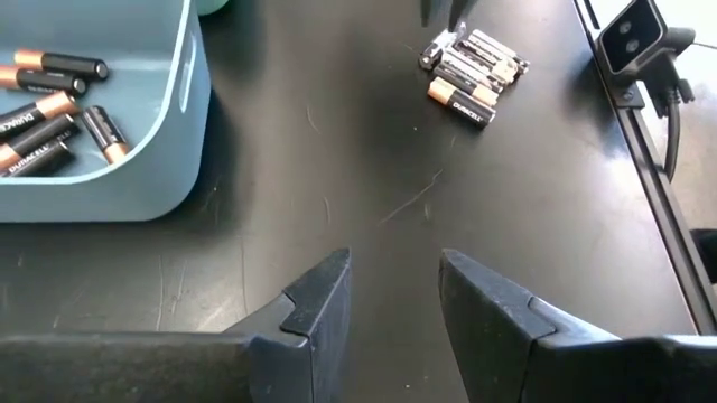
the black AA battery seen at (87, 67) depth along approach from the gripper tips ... 0.15m
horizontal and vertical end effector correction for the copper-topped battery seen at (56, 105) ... left: 0.19m, up: 0.04m
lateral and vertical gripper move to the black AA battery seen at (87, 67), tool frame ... left: 0.19m, up: 0.06m
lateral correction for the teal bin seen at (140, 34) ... left
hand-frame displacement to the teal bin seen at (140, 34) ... left: 0.15m, up: 0.08m, forward: 0.16m
